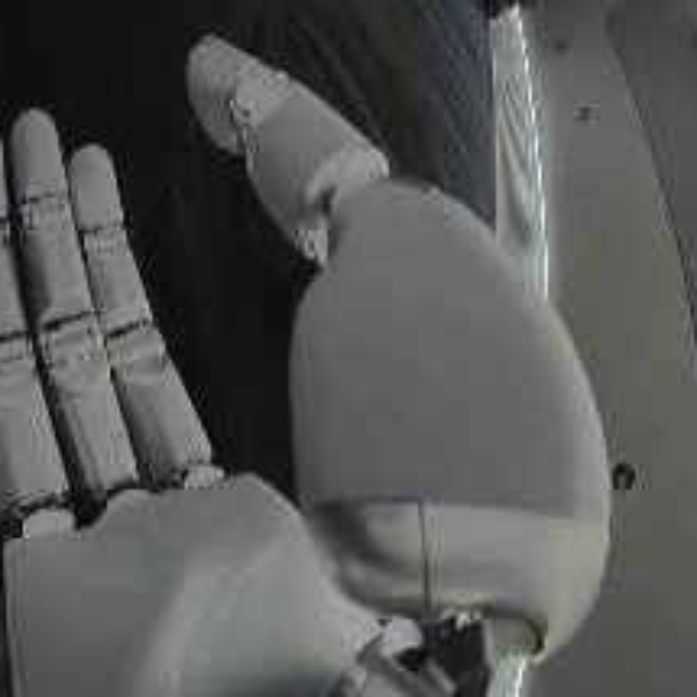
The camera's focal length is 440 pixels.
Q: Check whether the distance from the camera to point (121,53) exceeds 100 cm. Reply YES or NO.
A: NO
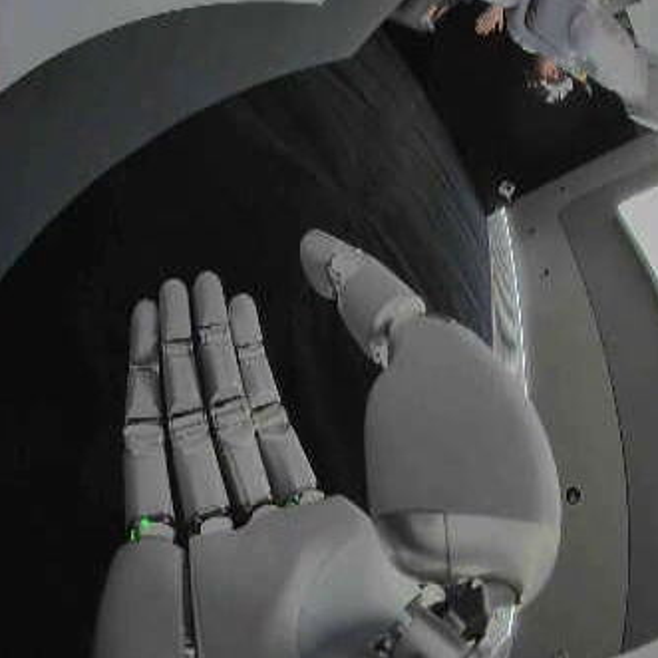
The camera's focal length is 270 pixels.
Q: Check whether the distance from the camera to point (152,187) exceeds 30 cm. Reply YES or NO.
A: YES
